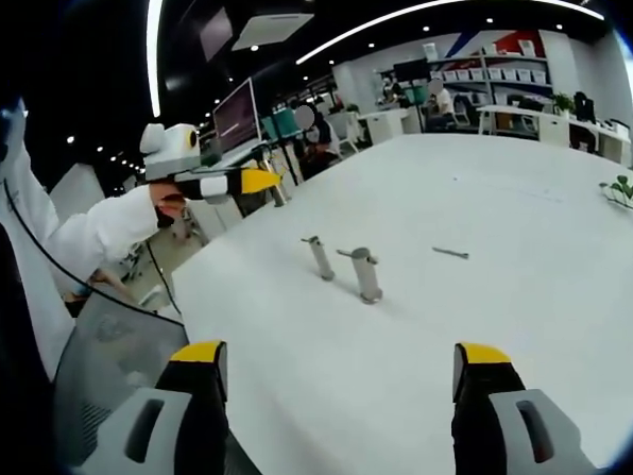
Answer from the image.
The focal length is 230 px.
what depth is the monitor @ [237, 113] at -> 71.6 centimeters.
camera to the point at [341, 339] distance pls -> 21.5 centimeters.
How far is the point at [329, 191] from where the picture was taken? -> 59.6 centimeters.
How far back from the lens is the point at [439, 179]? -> 45.8 centimeters.
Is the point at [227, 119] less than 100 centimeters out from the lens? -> Yep.
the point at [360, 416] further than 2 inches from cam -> Yep.
